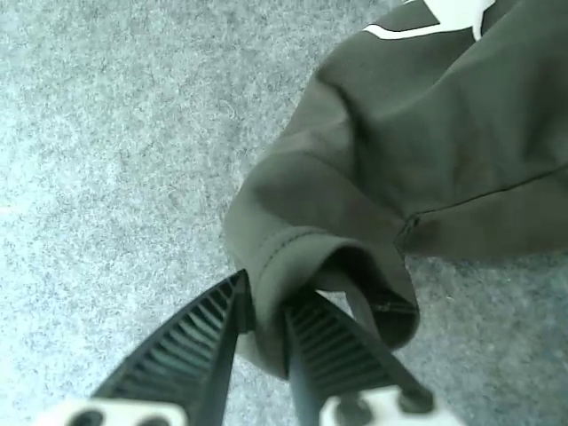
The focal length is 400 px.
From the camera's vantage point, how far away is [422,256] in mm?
187

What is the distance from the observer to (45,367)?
25.4 cm

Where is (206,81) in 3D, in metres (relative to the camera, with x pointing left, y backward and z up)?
(0.044, -0.232, 0.077)

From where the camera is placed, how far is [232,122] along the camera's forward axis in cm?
22.7

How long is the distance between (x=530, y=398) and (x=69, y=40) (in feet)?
1.076

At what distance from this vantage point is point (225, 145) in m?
0.228

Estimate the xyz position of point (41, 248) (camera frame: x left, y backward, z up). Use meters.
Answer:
(0.155, -0.258, -0.022)

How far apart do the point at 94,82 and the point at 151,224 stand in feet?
0.320

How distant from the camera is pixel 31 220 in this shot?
0.261 metres

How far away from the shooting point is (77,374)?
248 mm

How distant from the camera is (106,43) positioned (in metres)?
0.251

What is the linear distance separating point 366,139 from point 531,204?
75 millimetres

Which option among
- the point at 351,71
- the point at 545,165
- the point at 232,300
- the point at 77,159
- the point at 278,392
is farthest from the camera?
the point at 77,159

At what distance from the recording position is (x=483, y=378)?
0.191 meters

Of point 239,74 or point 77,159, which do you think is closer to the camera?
point 239,74

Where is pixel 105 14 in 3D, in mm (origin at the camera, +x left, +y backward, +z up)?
(111, -252, 125)

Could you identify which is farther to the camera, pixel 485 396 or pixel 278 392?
pixel 278 392

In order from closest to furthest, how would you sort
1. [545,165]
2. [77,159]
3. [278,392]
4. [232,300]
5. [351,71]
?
[232,300], [545,165], [351,71], [278,392], [77,159]

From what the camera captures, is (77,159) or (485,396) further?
(77,159)

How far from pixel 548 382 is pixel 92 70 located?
30.2 cm

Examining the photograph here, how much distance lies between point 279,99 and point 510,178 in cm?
12.1

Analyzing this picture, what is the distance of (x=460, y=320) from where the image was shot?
7.64 inches

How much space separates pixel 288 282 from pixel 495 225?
0.109 m
